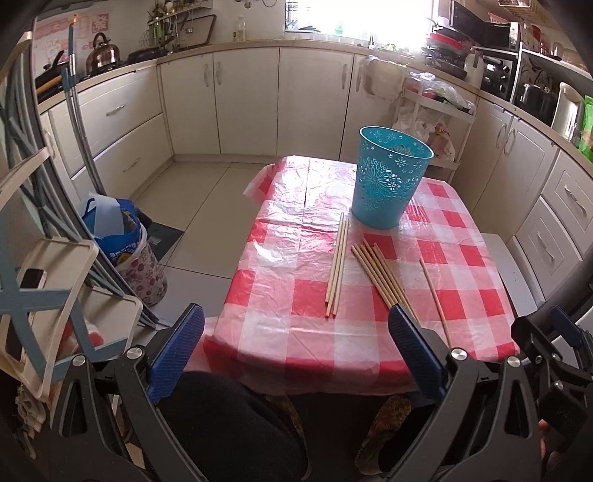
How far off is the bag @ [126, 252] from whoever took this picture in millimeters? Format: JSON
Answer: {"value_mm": 520}
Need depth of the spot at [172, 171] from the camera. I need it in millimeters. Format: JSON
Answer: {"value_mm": 1330}
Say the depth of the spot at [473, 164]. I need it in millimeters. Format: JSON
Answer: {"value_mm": 929}
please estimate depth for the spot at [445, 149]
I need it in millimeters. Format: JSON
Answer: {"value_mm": 931}
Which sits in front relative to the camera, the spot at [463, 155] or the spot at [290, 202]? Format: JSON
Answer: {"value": "spot at [290, 202]"}
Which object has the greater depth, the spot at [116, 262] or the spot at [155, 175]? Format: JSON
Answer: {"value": "spot at [155, 175]"}
